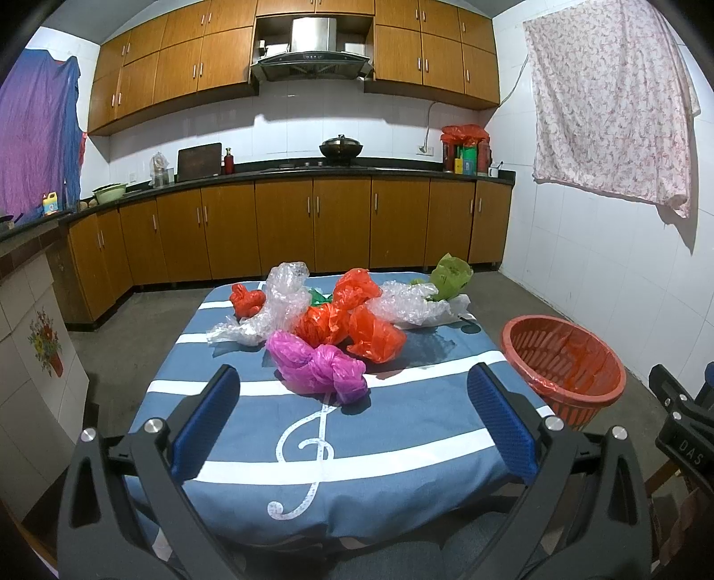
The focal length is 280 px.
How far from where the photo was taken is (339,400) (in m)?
0.317

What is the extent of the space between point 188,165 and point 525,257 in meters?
2.792

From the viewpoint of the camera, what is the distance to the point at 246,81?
1387mm

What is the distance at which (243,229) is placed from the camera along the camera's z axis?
5.462ft

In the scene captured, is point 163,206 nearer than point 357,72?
Yes

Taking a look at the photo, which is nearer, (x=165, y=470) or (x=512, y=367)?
(x=165, y=470)

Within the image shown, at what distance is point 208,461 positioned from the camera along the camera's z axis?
0.712 ft

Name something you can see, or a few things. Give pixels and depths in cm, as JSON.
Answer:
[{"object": "knotted magenta plastic bag", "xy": [319, 366], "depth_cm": 30.3}, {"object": "treble clef", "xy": [322, 469], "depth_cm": 22.7}, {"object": "green plastic bag", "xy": [451, 275], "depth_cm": 45.6}]

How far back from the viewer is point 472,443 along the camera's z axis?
0.814 ft

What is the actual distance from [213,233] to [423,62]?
1991mm

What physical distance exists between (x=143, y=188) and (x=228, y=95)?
1.138m

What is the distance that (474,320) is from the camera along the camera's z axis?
0.482 metres

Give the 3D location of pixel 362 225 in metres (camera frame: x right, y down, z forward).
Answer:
(0.041, -0.444, 1.793)

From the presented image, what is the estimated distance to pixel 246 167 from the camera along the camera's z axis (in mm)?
1958

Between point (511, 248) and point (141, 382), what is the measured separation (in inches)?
101.38

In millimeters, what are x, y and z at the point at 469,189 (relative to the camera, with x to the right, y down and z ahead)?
(826, -747, 1785)

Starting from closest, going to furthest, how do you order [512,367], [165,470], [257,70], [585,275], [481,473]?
[165,470] < [481,473] < [512,367] < [585,275] < [257,70]

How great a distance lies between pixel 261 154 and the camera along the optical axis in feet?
6.366
